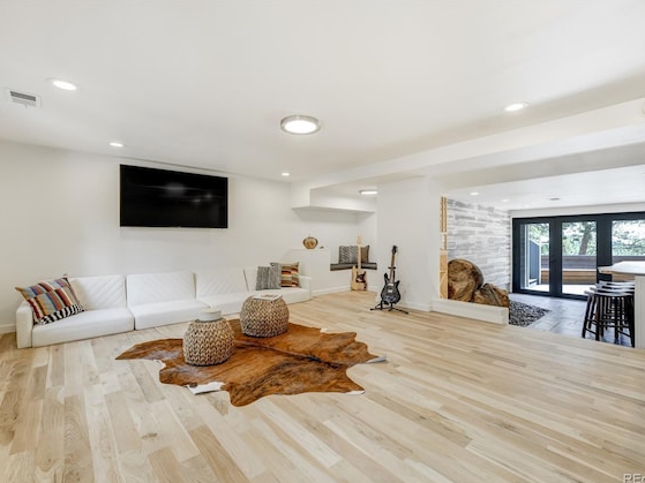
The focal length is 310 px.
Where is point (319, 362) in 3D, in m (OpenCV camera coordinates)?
(-0.03, 1.18, 2.98)

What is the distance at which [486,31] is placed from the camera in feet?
6.00

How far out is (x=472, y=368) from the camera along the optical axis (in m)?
2.79

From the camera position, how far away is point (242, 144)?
4.08 metres

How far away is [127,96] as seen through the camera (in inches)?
107

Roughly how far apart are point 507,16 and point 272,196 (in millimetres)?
5259

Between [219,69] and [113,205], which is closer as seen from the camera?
[219,69]

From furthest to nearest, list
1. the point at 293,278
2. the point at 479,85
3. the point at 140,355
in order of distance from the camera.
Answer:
1. the point at 293,278
2. the point at 140,355
3. the point at 479,85

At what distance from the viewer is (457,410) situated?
211 cm

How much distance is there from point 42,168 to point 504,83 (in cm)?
556

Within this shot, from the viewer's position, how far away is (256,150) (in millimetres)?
4354

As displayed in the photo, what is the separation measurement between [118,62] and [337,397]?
2889 millimetres

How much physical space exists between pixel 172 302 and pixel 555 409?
4.74 metres

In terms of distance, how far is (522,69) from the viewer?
223cm

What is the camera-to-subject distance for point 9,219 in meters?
4.07

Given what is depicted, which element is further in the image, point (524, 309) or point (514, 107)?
point (524, 309)

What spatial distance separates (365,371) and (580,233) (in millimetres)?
8545

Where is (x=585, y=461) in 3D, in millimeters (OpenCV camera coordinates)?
(1416, 1186, 1617)

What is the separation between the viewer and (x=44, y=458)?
171 centimetres

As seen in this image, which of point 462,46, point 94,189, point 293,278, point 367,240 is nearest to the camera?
point 462,46

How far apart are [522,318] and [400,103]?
5.37m

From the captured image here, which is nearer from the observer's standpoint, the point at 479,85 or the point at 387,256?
the point at 479,85

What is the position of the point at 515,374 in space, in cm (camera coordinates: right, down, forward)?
(170, 117, 267)
